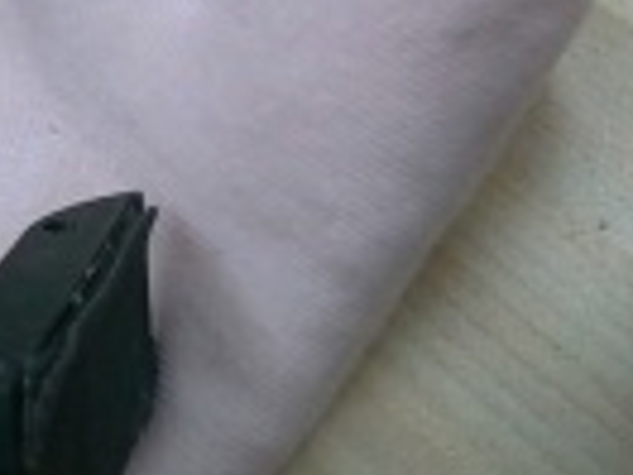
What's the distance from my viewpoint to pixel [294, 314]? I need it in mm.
92 mm or so.
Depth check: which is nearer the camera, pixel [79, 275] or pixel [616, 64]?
Pixel [79, 275], by the look of it.
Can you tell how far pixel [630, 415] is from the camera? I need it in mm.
Its depth is about 107 mm.
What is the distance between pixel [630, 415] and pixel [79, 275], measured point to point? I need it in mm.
About 61 mm.
